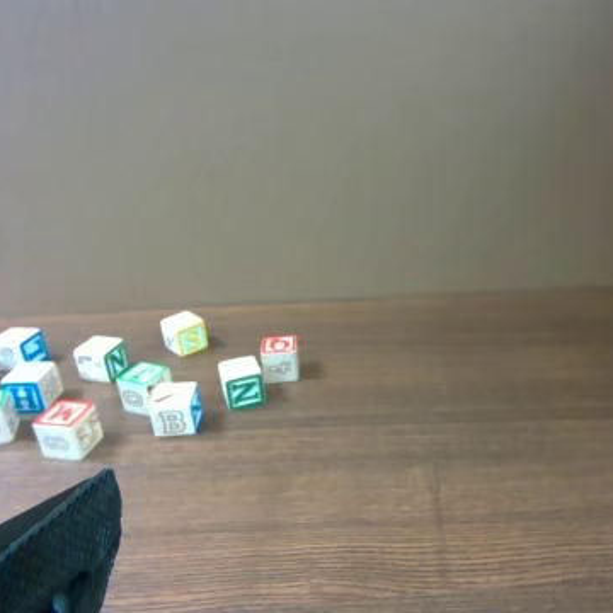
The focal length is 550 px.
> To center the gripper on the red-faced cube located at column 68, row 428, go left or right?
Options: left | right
left
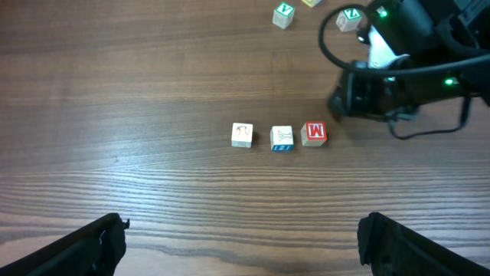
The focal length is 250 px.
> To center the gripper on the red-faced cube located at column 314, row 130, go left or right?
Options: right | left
right
